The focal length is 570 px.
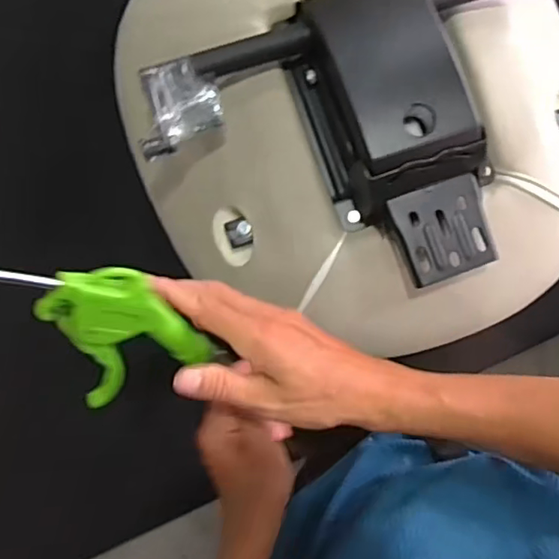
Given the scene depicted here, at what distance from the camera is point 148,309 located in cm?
37.1

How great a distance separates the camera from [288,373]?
39.0 centimetres

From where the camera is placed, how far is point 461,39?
56.7 cm

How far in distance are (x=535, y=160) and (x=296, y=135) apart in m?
0.26

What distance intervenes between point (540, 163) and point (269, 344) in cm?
38.2

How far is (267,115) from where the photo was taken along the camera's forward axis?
59.0 cm

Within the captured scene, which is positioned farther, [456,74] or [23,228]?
[23,228]

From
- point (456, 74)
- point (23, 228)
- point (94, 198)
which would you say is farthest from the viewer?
point (94, 198)

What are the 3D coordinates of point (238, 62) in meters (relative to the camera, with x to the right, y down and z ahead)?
(-0.034, -0.210, 0.564)

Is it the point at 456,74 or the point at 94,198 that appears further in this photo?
the point at 94,198

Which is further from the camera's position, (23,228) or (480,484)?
(23,228)

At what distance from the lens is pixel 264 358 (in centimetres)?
38.9

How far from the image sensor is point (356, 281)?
22.84 inches

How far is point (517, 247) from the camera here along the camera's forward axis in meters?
0.58

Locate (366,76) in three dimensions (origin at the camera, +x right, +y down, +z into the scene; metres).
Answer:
(0.080, -0.181, 0.500)

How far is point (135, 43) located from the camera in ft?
2.28

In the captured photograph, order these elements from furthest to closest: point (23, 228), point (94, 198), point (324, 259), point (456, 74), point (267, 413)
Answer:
point (94, 198)
point (23, 228)
point (324, 259)
point (456, 74)
point (267, 413)

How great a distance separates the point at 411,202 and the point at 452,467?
0.801 feet

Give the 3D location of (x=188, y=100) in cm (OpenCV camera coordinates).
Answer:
(-7.8, -16.5, 54.9)

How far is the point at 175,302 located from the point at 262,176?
23.7cm

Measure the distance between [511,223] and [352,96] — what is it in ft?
0.73

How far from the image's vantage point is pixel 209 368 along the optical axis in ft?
1.26

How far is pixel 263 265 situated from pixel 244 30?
0.35m
